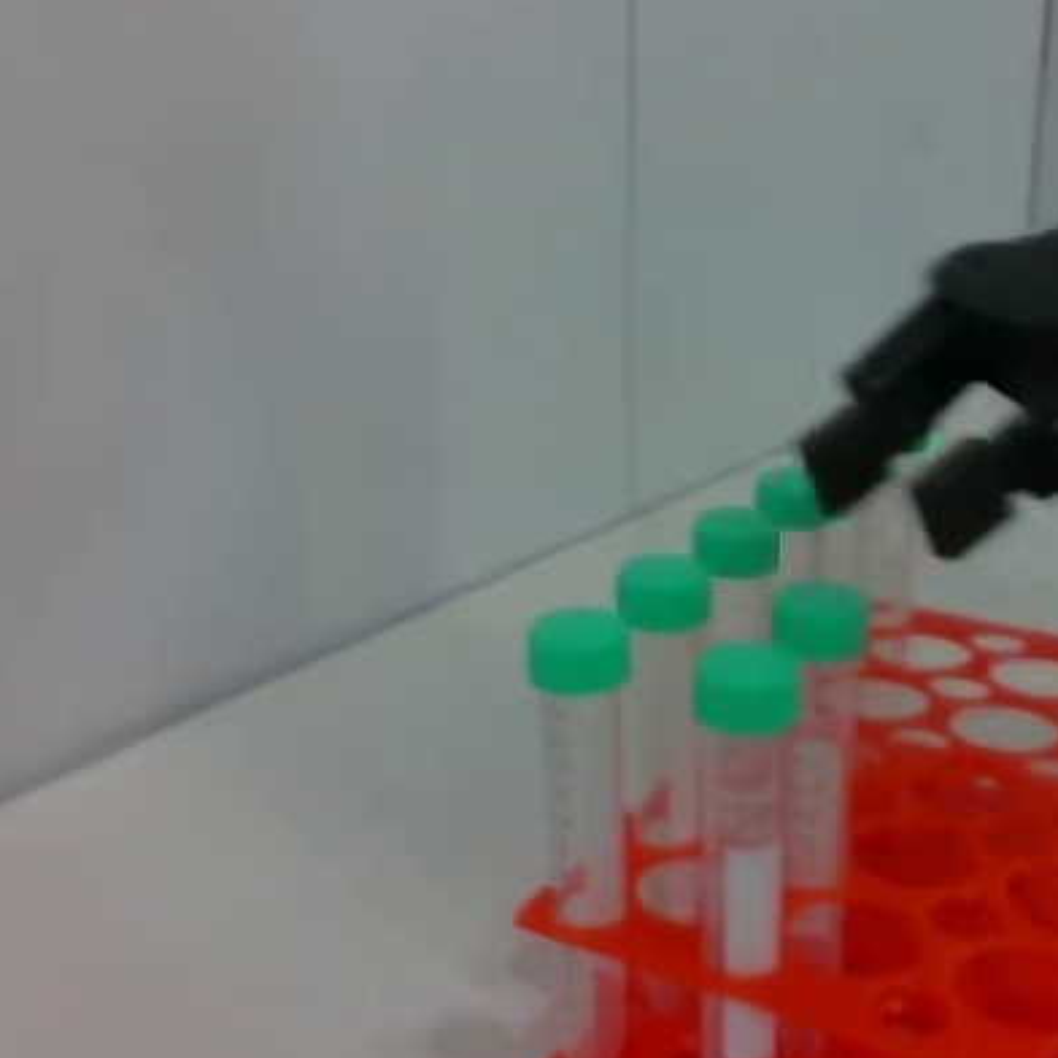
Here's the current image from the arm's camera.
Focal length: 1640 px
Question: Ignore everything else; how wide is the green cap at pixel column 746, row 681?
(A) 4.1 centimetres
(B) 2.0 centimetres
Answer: (B) 2.0 centimetres

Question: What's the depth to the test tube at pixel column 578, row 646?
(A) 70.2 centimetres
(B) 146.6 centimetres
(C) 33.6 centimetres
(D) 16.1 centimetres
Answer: (C) 33.6 centimetres

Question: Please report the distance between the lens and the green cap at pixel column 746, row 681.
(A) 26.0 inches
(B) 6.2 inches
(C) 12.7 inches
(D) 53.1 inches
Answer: (C) 12.7 inches

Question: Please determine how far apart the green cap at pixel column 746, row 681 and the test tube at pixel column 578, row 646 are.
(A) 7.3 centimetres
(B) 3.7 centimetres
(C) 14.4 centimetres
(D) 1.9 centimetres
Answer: (B) 3.7 centimetres

